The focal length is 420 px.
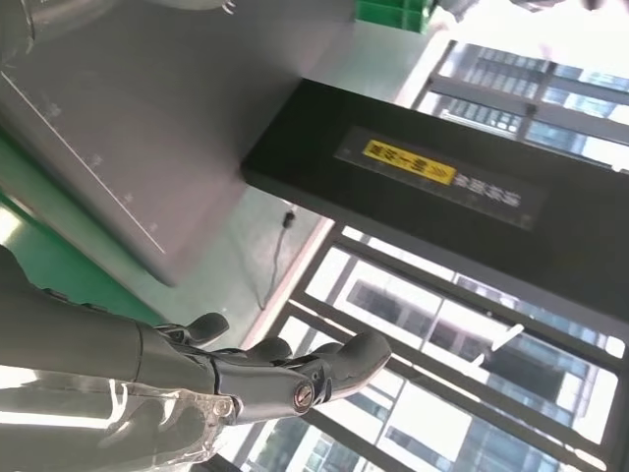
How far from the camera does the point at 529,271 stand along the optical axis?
31.3 centimetres

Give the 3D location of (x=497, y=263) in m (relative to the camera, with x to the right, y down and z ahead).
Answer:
(0.132, 0.020, 0.319)

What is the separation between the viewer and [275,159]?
0.379 metres

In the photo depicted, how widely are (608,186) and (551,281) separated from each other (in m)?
0.089

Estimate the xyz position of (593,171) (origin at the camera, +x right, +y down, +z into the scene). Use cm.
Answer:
(21.0, -4.9, 33.9)

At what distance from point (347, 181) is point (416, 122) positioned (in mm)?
83

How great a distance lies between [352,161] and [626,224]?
202mm

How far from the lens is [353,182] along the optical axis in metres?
0.359

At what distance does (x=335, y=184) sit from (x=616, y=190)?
206mm

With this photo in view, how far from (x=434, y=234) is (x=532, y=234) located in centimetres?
6.7

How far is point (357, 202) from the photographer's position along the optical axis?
0.352 meters

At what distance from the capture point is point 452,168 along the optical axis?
0.354 meters

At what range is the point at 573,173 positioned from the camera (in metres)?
0.340

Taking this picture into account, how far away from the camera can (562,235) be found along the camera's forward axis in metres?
0.319

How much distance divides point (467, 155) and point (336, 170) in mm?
106

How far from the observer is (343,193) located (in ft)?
1.169

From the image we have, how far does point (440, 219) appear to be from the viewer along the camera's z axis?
0.339 meters

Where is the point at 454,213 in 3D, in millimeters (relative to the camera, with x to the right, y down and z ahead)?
(107, -17, 338)
